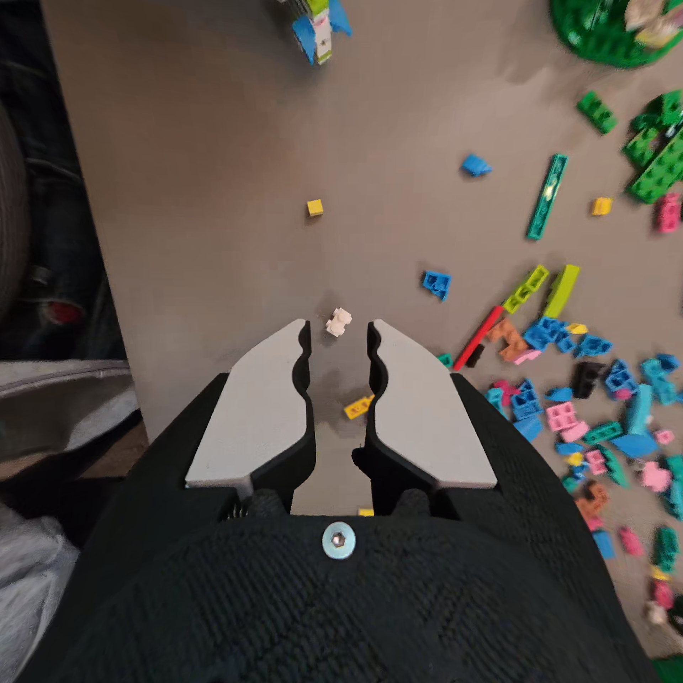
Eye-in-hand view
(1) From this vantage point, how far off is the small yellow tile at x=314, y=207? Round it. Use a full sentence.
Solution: The camera is separated from the small yellow tile at x=314, y=207 by 0.17 meters.
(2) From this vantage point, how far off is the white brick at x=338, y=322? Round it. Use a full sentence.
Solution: The camera is separated from the white brick at x=338, y=322 by 0.17 meters.
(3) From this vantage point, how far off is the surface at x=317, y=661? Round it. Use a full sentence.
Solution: The camera is separated from the surface at x=317, y=661 by 0.04 meters.
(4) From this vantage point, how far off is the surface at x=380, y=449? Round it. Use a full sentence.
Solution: The camera is separated from the surface at x=380, y=449 by 0.07 meters.
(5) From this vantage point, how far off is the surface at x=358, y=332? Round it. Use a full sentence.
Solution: The camera is separated from the surface at x=358, y=332 by 0.18 meters.
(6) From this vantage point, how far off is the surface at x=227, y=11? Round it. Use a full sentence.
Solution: The camera is separated from the surface at x=227, y=11 by 0.15 meters.
